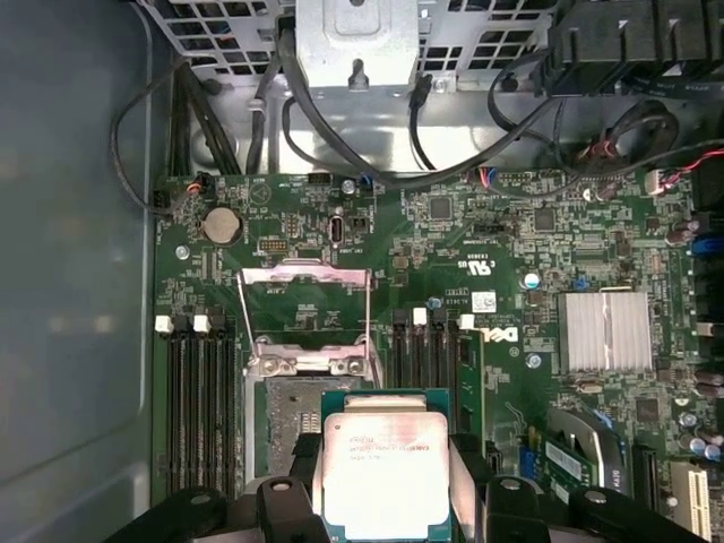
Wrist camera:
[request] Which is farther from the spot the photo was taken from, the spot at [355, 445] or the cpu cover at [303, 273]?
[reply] cpu cover at [303, 273]
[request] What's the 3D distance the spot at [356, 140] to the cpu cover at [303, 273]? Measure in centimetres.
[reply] 8.8
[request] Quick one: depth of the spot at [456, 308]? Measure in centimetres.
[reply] 24.9
